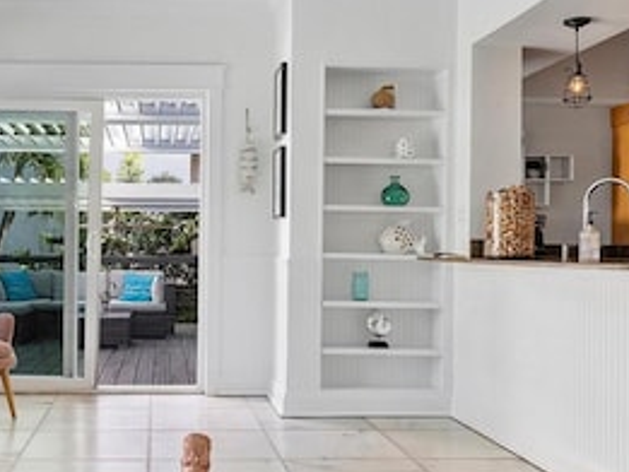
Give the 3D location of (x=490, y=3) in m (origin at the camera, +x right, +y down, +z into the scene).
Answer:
(0.94, -1.29, 4.82)

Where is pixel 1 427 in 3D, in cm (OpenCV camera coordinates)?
(-175, 108, 440)

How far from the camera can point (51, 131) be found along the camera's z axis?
18.4 ft

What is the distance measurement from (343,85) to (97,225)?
6.25 ft

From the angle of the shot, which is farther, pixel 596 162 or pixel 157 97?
pixel 596 162

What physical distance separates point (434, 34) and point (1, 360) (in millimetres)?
3248

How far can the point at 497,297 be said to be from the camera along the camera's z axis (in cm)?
470

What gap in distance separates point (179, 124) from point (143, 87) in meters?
3.78

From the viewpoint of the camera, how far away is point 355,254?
17.4 ft

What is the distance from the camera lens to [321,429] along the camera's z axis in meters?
4.75

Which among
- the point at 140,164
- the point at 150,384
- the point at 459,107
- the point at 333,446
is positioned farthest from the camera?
the point at 140,164

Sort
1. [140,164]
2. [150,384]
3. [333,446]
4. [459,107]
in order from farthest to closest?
[140,164] → [150,384] → [459,107] → [333,446]

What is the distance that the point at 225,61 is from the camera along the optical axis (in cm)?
567

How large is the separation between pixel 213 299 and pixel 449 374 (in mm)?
1581

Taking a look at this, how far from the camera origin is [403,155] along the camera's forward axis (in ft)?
17.3

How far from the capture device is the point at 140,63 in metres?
5.56

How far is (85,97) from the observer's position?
219 inches

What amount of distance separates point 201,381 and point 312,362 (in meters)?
0.97

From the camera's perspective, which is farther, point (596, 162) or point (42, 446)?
point (596, 162)

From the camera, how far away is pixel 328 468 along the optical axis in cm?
391

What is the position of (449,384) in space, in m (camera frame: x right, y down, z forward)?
(0.80, 0.91, 5.31)

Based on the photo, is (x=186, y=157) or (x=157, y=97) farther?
(x=186, y=157)

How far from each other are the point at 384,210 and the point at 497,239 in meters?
0.90
